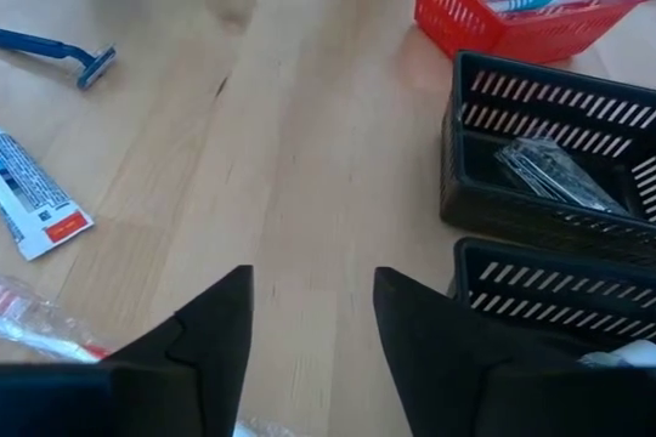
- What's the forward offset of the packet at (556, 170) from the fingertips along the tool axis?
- Looks like 15.8 centimeters.
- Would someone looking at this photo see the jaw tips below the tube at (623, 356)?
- No.
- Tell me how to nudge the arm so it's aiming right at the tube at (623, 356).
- Approximately 14.8 centimeters right and 6.9 centimeters down.
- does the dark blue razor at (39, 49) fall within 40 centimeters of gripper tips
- Yes.
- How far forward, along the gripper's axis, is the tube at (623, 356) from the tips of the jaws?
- Estimated 5.1 centimeters.
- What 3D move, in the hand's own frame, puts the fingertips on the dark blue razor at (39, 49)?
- Move the gripper 18.4 centimeters left, 7.0 centimeters up and 20.6 centimeters forward.
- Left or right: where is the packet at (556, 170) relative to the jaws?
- That's right.
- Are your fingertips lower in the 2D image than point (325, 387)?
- No.
